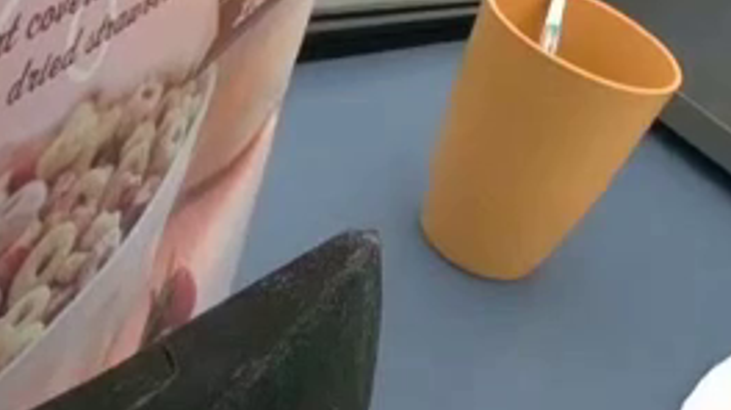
### camera to pixel column 286, row 223 distance pls
I need it in inches. Tell me briefly.
Roughly 13.9in.

### Pixel column 286, row 223 from pixel column 206, row 148, distance (inches)? Tell me briefly.
Straight line: 5.9in.

### Can you tell how much farther the camera is from pixel column 206, row 148 than from pixel column 142, row 137 (inches)? Tell me briefly.
Pixel column 206, row 148 is 1.5in farther back.

